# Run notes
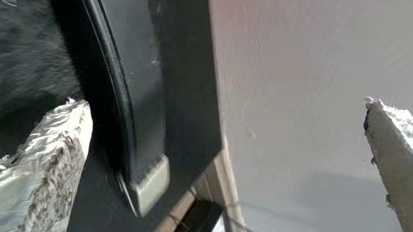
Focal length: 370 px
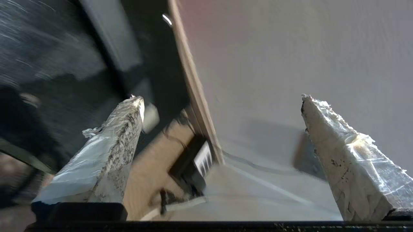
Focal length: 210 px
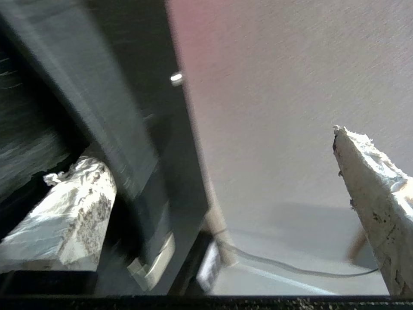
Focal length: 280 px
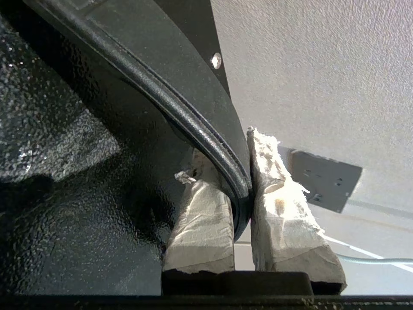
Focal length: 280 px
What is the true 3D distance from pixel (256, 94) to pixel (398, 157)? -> roughly 0.181 m
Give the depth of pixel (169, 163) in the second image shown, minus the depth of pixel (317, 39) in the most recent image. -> 0.423 m
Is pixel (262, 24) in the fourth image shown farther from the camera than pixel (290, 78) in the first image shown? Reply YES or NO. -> NO
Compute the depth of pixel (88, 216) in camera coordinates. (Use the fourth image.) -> roughly 0.103 m
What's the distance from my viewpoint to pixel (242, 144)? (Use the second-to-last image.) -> roughly 0.358 m
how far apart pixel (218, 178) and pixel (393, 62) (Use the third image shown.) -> roughly 0.287 m
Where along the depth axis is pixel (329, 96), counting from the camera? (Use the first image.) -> roughly 0.353 m
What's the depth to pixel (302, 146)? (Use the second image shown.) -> roughly 0.454 m
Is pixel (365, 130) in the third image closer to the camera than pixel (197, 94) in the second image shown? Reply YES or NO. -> YES
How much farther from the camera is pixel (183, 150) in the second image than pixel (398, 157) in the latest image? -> 0.380 m
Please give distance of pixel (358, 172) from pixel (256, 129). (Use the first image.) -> roughly 0.128 m
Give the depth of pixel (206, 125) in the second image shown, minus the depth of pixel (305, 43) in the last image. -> 0.390 m
